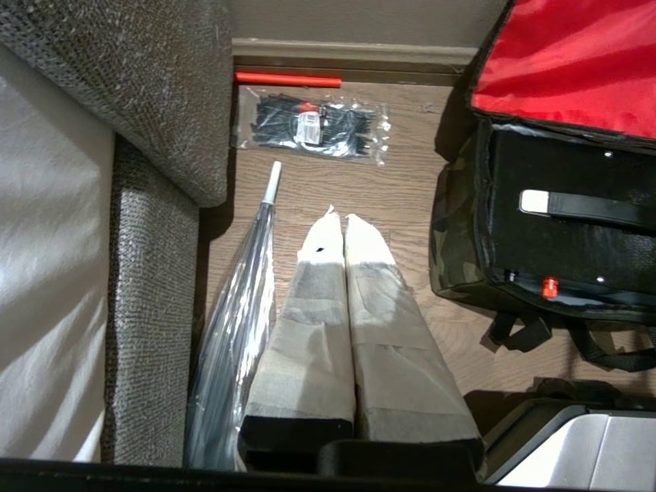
**Question:** Check whether the distance from the camera to the green-brown camouflage side panel seen at <453, 231> is below 30 centimetres.
**Answer:** no

**Question:** Distance of point <439, 244> relative to the green-brown camouflage side panel seen at <453, 231>? Report lengths in centimetres. Round it. Tell me briefly.
**Answer:** Straight line: 4 centimetres.

**Question:** Say the depth of point <447, 289>. Report lengths in centimetres. Round it. Tell me briefly.
**Answer:** 61 centimetres, roughly.

